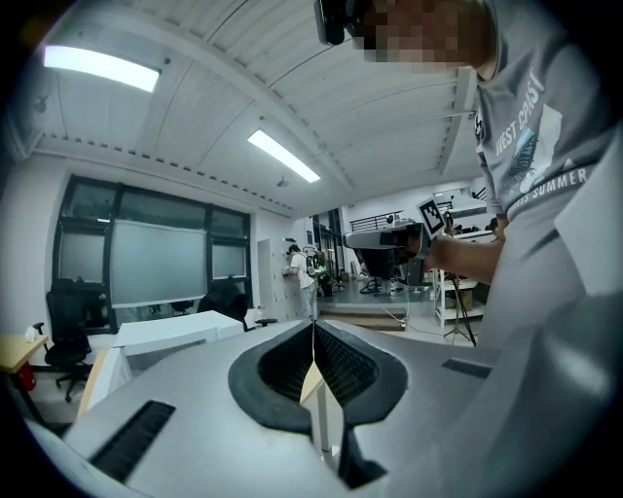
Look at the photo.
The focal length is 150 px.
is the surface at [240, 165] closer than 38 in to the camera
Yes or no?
No.

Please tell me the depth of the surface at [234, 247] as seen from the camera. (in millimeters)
3040 mm.

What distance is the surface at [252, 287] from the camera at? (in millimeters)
3123 mm.

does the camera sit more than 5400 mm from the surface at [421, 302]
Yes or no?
No.

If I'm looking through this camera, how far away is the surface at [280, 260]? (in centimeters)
308.6 cm.

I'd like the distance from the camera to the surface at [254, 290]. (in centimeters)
309.0 cm.

